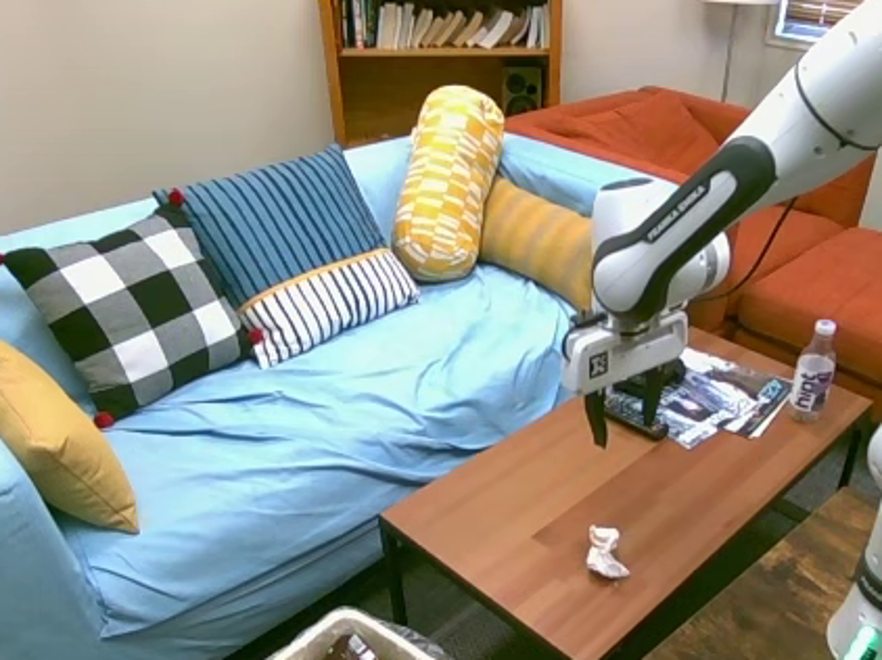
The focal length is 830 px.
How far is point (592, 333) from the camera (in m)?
1.042
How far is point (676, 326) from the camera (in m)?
1.122
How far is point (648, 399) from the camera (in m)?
1.166
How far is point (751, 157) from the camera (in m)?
0.768
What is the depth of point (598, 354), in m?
1.055
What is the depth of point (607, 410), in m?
1.110
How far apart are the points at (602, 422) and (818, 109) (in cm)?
49.4
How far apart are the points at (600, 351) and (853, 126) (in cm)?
42.0
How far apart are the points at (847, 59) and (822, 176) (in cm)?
11.0
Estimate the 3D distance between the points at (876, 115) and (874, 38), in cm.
6.4
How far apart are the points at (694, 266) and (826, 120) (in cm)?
22.1
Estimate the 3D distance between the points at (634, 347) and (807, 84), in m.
0.422
